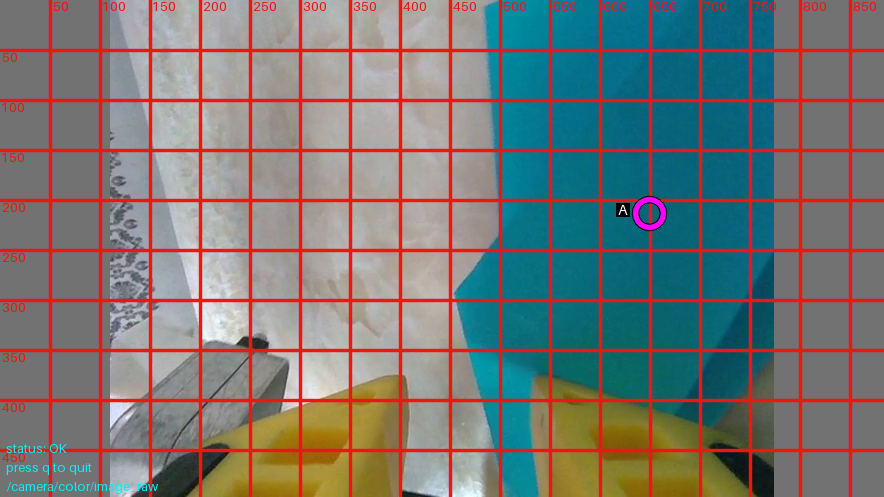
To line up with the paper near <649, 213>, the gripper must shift right.
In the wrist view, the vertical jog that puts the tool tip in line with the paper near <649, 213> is 0.045 metres up.
